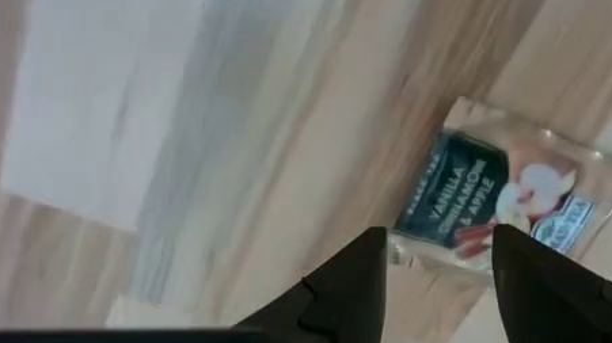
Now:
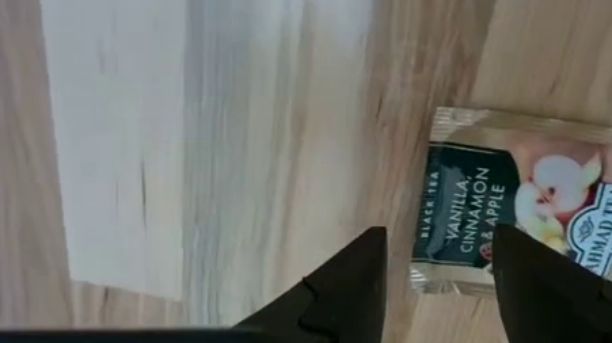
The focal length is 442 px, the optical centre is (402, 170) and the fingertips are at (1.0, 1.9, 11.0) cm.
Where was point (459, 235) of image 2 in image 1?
[441, 216]
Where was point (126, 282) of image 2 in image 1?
[69, 204]
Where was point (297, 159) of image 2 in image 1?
[307, 116]
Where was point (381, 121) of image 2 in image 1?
[400, 100]
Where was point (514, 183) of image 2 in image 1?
[503, 180]
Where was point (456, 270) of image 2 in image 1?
[427, 246]
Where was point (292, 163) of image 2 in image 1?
[298, 122]
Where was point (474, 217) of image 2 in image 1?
[459, 203]
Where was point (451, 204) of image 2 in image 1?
[443, 187]
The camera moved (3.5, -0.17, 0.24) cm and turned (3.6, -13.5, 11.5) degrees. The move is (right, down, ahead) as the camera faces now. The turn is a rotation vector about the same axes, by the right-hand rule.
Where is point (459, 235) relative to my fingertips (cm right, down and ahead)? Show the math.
Match in image 1: (441, 216)
Lens distortion: small
With the camera's turn undone = (441, 216) rotated by (-3.6, 13.5, -11.5) degrees = (562, 227)
Disparity in x = 562 − 459 = 103 px
Pixels from centre = 562 − 402 = 160 px
Depth = (focal length × move right − pixels from centre × move ahead) / disparity = (442 × 3.5 − 160 × 0.24) / 103 = (1547 − 38.4) / 103 = 1508.6 / 103 = 14.6 cm
Right of the camera = (x − centre x) × depth / focal length = (459 − 402) × 14.6 / 442 = 1.9 cm
Down from the camera = (y − centre y) × depth / focal length = (235 − 170) × 14.6 / 442 = 2.1 cm
From the fingertips = (right, down, depth) − fingertips = (1.9, 2.1, 14.6) − (1.0, 1.9, 11.0) = (0.9, 0.2, 3.6) cm
Would closing now pinch that exact spot? no
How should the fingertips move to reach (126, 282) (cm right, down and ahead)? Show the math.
Match in image 1: (69, 204)
Lens distortion: small
With the camera's turn undone = (69, 204) rotated by (-3.6, 13.5, -11.5) degrees = (221, 274)
Disparity in x = 221 − 126 = 95 px
Pixels from centre = 221 − 402 = -181 px
Depth = (focal length × move right − pixels from centre × move ahead) / disparity = (442 × 3.5 − (-181) × 0.24) / 95 = (1547 − (-43.44)) / 95 = 1590.44 / 95 = 16.7 cm
Right of the camera ≈ -10.6 cm
Down from the camera ≈ 4.3 cm
From the fingertips = (right, down, depth) − fingertips = (-10.6, 4.3, 16.7) − (1.0, 1.9, 11.0) = (-11.6, 2.4, 5.7) cm
Would closing now pinch that exact spot? no
